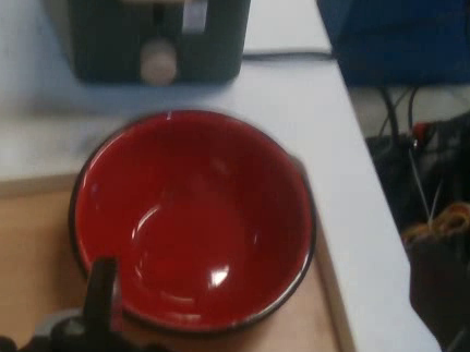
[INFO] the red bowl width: 154 millimeters
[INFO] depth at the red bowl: 475 millimeters
